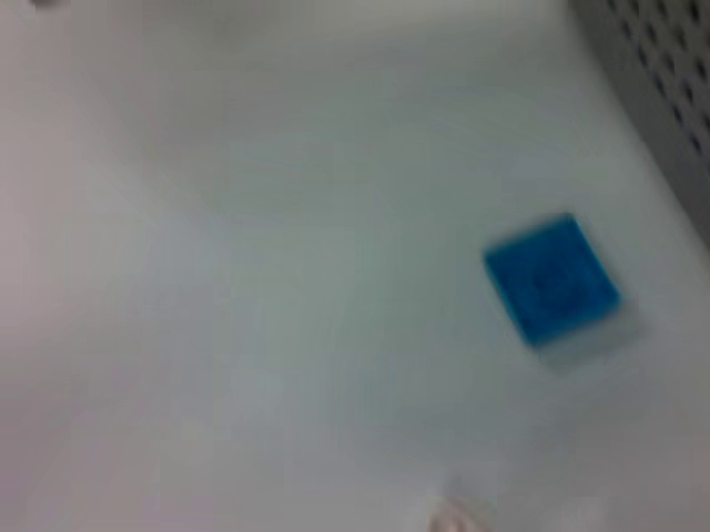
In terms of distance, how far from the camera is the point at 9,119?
28.3cm

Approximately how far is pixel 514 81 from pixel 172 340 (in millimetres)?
159

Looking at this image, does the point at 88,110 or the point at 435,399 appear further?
the point at 88,110

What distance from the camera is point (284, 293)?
0.794ft

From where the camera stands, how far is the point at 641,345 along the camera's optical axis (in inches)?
8.61

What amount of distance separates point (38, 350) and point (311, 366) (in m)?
0.103

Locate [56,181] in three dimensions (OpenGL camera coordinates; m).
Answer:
(-0.122, 0.035, -0.270)

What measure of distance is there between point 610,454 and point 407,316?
7.7 cm

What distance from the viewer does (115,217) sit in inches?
10.30

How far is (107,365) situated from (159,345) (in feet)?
0.066

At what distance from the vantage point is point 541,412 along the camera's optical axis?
0.711 ft

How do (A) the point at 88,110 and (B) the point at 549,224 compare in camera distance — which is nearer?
(B) the point at 549,224

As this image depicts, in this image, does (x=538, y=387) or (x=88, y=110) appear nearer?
(x=538, y=387)

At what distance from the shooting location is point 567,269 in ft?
0.749

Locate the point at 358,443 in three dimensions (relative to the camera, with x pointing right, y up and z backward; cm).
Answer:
(-0.1, -5.8, -22.2)

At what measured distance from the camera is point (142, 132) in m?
0.271

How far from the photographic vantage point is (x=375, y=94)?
0.261m

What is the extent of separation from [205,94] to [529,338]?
15.9 centimetres

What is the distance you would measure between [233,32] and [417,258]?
12.6cm

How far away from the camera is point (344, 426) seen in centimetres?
22.4

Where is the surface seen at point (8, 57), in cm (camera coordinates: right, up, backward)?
(-15.3, 9.1, -29.3)
